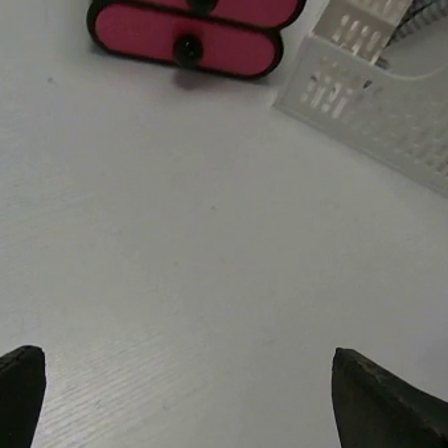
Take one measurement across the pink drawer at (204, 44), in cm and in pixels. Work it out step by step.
True size ~ 19.2 cm
Endpoints: (89, 21), (279, 59)
Apparent size = sqrt((279 - 89)**2 + (59 - 21)**2) = 194 px
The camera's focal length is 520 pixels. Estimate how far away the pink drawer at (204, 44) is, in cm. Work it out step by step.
Distance = focal length * true size / apparent size = 520 * 19.2 / 194 = 51.5 cm
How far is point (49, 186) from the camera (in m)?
0.441
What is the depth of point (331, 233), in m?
0.494
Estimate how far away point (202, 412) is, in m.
0.388
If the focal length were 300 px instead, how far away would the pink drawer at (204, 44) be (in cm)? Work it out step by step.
Distance = focal length * true size / apparent size = 300 * 19.2 / 194 = 29.7 cm
